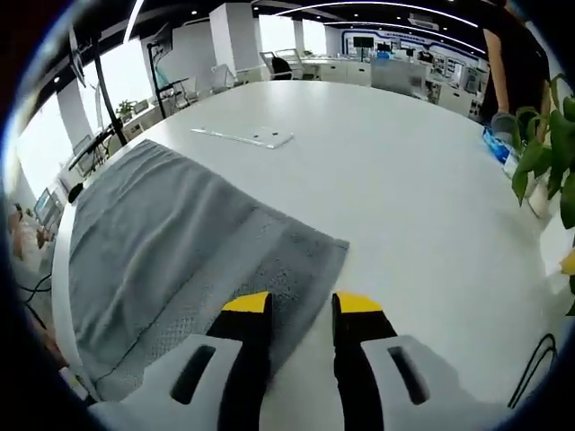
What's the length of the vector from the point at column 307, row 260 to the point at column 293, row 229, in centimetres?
3.4 cm
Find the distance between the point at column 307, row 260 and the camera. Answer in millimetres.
145 mm
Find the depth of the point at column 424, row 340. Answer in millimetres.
87 mm
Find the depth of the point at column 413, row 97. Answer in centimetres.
144.9 cm
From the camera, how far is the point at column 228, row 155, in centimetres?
27.4 cm
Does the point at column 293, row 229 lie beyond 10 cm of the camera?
Yes
